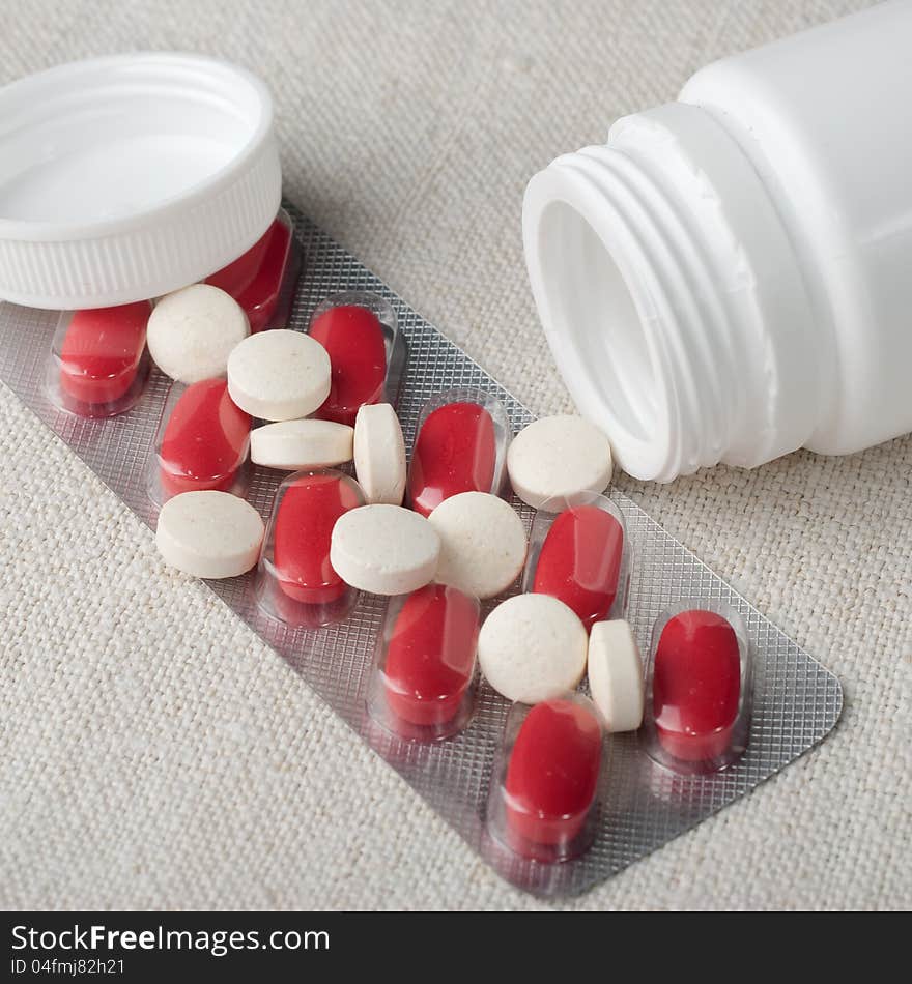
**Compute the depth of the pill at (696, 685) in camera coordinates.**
about 18.8 centimeters

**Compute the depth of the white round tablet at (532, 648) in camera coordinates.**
about 18.9 centimeters

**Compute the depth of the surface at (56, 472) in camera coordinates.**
about 21.6 centimeters

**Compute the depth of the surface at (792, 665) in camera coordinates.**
about 19.5 centimeters

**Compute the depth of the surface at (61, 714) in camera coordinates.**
about 19.5 centimeters

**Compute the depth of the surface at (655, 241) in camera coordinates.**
about 19.1 centimeters

